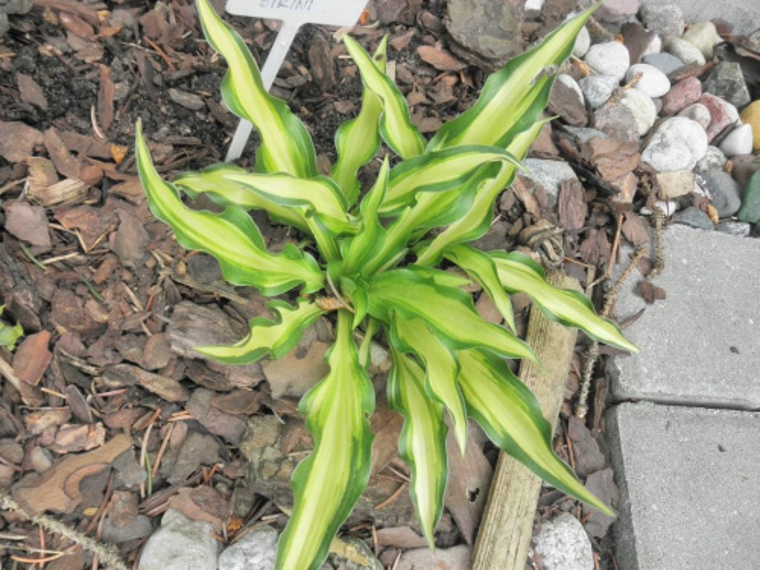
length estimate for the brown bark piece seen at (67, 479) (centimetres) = 7.3
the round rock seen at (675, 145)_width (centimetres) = 4.3
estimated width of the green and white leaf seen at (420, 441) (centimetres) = 2.7
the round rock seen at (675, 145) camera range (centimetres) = 84.6
